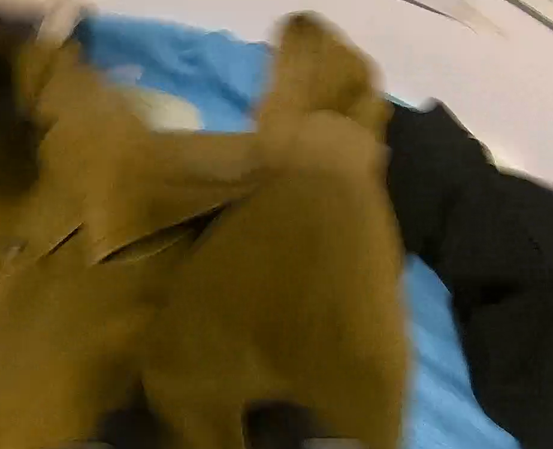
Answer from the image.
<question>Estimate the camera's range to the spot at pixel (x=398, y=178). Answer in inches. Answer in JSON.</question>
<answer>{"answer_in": 7.9}</answer>
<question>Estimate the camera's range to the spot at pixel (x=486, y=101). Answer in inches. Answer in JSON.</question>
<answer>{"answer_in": 10.3}</answer>
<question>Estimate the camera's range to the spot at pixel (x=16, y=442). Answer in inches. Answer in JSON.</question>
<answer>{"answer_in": 3.7}</answer>
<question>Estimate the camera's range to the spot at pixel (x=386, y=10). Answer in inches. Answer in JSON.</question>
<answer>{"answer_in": 9.9}</answer>
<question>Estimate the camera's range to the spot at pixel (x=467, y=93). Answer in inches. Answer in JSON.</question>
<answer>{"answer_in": 10.5}</answer>
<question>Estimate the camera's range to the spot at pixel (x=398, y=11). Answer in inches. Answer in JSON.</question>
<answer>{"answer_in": 9.7}</answer>
